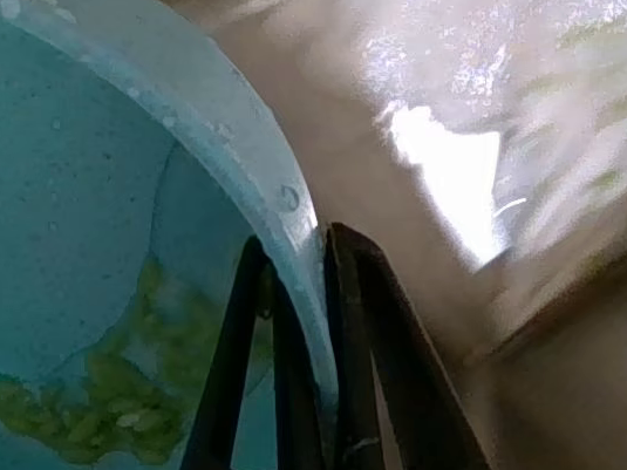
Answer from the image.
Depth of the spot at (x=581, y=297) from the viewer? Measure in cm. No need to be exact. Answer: Close to 47 centimeters.
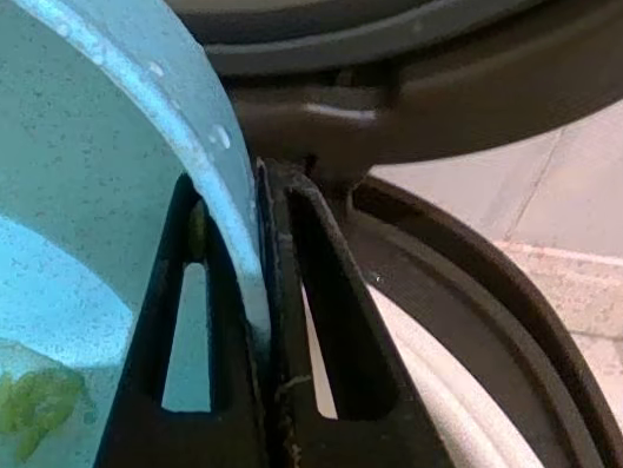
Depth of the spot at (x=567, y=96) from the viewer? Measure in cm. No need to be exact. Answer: Close to 19 centimeters.
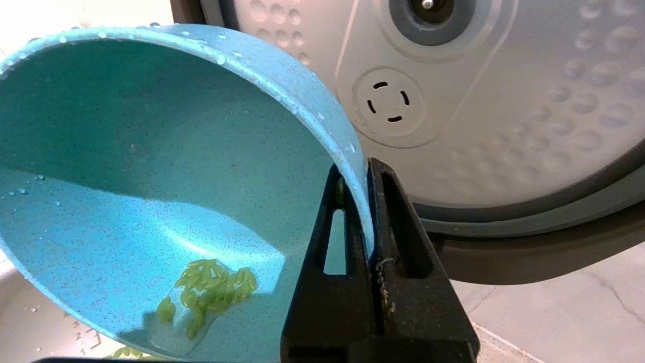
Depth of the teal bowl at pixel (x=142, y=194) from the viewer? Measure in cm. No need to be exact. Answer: Close to 17 centimeters.
